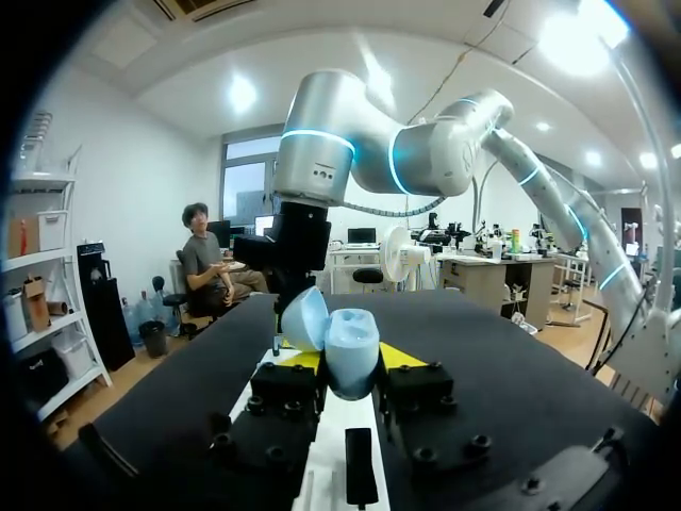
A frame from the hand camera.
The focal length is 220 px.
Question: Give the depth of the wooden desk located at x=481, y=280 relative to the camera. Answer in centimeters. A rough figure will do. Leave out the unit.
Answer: 136

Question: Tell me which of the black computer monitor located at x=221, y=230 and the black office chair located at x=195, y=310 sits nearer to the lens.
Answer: black office chair

